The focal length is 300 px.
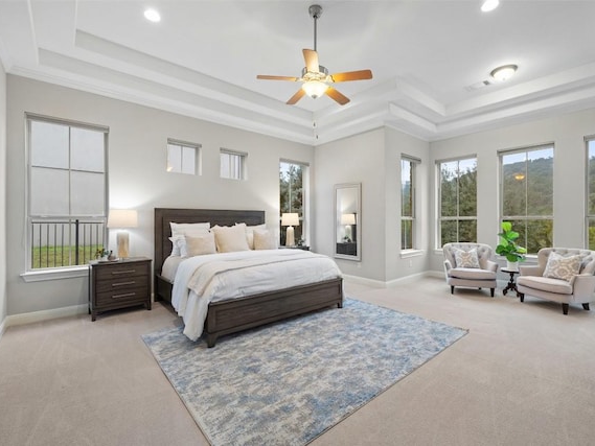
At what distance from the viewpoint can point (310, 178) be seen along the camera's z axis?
6892 millimetres

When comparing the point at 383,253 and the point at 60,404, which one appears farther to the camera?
the point at 383,253

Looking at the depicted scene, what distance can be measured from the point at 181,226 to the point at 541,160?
6235 mm

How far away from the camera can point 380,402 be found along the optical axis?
2.09 metres

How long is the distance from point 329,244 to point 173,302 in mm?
3555

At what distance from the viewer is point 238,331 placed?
3.36m

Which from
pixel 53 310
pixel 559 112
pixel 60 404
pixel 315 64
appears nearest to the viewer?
pixel 60 404

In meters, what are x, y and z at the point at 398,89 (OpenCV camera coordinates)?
(1.58, -2.07, 4.60)

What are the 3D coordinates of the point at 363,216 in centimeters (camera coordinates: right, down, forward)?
(130, -12, 583)

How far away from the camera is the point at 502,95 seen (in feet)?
16.1

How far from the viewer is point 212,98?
511cm

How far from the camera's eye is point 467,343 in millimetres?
3034

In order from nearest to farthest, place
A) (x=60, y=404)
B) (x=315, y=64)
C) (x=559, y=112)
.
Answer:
(x=60, y=404) → (x=315, y=64) → (x=559, y=112)

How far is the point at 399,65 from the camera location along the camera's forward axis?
167 inches

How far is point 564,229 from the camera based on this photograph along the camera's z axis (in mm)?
4737

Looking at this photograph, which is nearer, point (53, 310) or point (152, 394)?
point (152, 394)

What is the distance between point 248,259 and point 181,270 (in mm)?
836

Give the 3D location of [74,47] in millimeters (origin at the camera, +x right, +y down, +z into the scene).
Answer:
(-2654, -2101, 3748)

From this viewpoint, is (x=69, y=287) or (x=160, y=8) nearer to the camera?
(x=160, y=8)

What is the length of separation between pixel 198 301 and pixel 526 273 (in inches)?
191

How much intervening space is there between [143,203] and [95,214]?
63 centimetres

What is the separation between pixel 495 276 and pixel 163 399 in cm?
496

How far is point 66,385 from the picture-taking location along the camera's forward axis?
7.88ft
